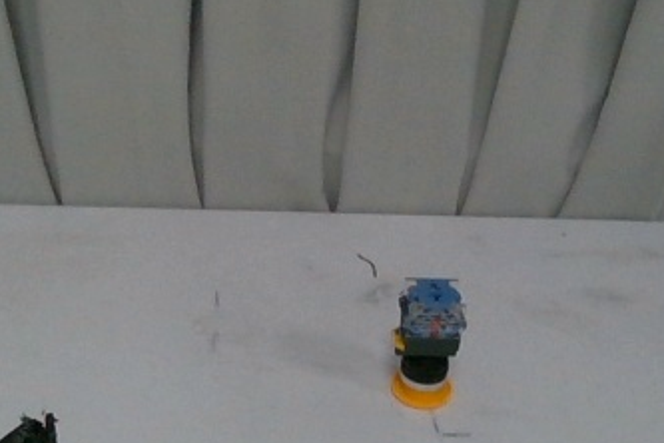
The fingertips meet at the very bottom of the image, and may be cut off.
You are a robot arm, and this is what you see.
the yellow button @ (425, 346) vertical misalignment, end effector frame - 21 cm down
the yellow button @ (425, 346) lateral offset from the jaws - 7 cm right
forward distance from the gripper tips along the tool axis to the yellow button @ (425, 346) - 30 cm
